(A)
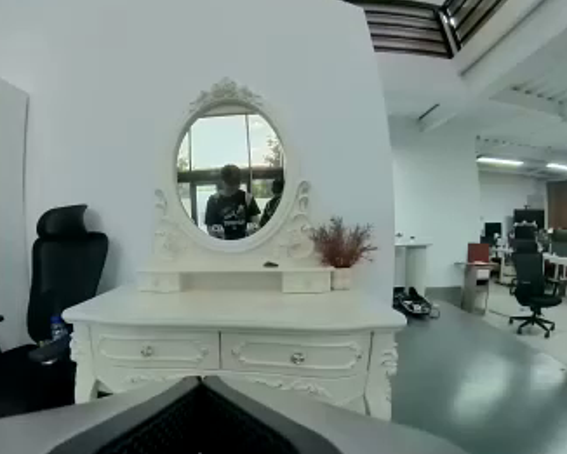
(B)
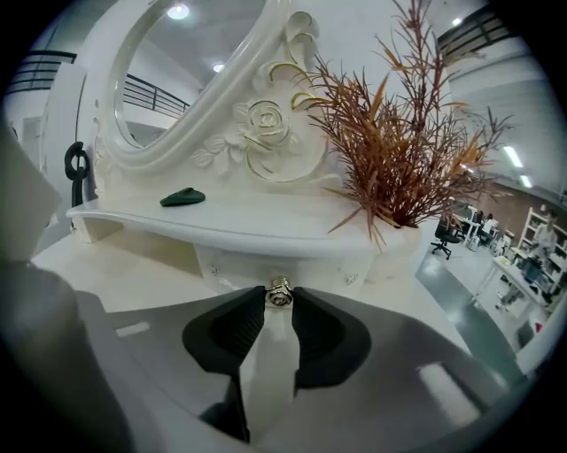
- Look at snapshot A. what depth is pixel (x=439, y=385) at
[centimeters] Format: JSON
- {"answer_cm": 154.8}
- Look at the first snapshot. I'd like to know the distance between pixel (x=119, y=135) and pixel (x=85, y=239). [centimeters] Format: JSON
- {"answer_cm": 51.3}
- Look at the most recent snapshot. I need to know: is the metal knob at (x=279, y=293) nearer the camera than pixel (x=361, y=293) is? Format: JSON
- {"answer": true}
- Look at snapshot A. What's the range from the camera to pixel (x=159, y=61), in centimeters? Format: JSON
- {"answer_cm": 103.0}
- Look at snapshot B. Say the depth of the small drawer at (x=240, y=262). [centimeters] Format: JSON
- {"answer_cm": 11.0}
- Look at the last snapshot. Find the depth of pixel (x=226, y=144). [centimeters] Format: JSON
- {"answer_cm": 17.1}
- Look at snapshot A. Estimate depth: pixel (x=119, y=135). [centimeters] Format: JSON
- {"answer_cm": 102.7}
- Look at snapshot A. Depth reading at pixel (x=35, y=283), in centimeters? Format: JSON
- {"answer_cm": 88.5}
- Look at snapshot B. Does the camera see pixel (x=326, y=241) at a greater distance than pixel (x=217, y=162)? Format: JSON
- {"answer": false}
